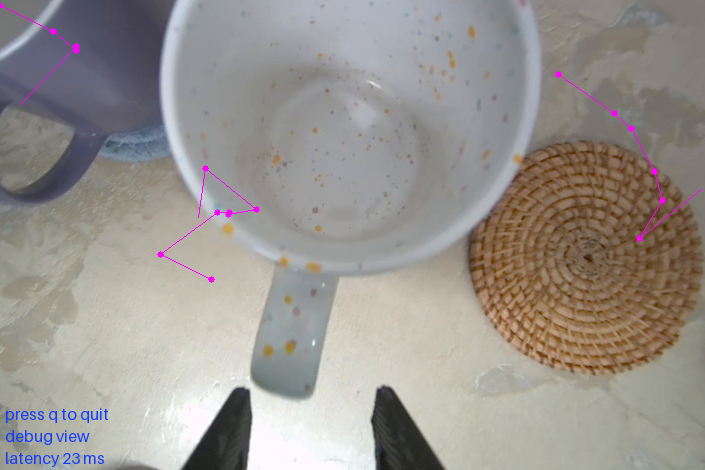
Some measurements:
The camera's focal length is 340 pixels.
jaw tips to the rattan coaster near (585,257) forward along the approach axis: 3 in
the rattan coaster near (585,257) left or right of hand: right
